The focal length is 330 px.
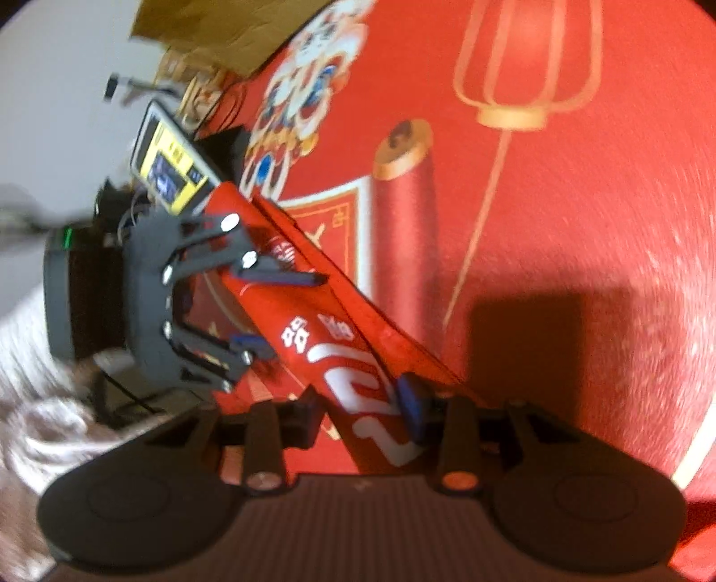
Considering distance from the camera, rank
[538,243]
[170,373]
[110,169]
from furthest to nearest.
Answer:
[110,169] > [170,373] > [538,243]

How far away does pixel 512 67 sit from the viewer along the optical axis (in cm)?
14.7

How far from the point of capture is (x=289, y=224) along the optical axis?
0.256 meters

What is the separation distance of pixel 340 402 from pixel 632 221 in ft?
0.506

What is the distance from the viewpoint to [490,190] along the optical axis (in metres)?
0.155

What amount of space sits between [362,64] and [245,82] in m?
0.369

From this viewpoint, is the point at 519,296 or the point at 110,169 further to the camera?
the point at 110,169

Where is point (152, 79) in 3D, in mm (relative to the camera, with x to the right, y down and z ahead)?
(-578, -626, 606)

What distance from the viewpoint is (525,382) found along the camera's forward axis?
0.131 meters

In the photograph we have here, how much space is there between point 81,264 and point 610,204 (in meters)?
0.287

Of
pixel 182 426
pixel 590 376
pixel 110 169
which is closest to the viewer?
pixel 182 426

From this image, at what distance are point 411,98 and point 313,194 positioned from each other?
111 millimetres

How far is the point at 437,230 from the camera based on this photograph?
0.576ft

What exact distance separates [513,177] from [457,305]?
2.83 inches

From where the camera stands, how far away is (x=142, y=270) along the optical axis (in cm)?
19.2

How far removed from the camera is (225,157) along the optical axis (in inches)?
16.51

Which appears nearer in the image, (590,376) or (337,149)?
(590,376)

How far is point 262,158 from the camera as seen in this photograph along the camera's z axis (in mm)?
350

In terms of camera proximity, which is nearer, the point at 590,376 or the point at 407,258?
the point at 590,376

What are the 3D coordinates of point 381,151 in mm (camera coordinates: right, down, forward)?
(13, -110, 215)

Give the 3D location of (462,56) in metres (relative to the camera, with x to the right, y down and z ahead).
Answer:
(0.069, -0.173, 0.173)

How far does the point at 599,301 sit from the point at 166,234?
0.246 metres

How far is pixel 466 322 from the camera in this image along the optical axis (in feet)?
0.513
